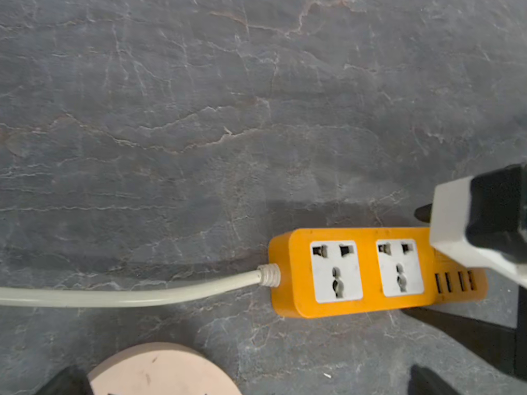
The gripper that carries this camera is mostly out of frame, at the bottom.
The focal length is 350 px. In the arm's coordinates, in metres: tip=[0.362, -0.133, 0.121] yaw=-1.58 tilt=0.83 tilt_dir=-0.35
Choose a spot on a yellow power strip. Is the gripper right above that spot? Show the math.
Yellow power strip: at (350, 270)
Spot straight below the gripper: (182, 347)
Error right in the picture ≈ 0.094 m
Error up in the picture ≈ 0.036 m
Picture right, in the arm's axes = (cos(yaw), sin(yaw)) = (cos(-1.58), sin(-1.58)) = (-0.009, -1.000)
Picture up, in the arm's axes = (-sin(yaw), cos(yaw)) = (1.000, -0.009)
Move = error right * picture right + error up * picture up = 0.094 * (-0.009, -1.000) + 0.036 * (1.000, -0.009) = (0.035, -0.094) m
Goal = tip + move = (0.362, -0.133) + (0.035, -0.094) = (0.397, -0.227) m
Distance to move = sqrt(0.035^2 + (-0.094)^2) = 0.100 m
Lined up (within 0.02 m)? 0.100 >= 0.02, so no
